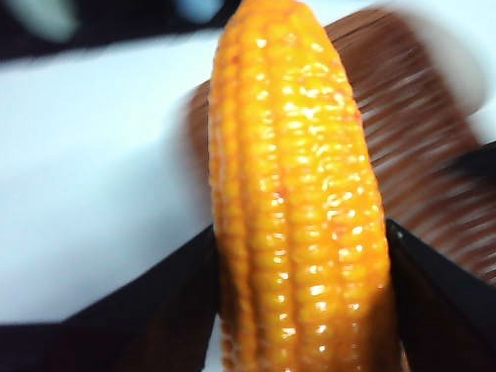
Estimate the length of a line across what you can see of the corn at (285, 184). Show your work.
Real size ≈ 4.0 cm
Edge pixels: (212, 189), (374, 178)
Apparent size = sqrt((374 - 212)^2 + (189 - 178)^2) = 162 px
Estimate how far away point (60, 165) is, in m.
0.394
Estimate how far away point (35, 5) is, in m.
0.391
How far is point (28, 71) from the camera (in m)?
0.436
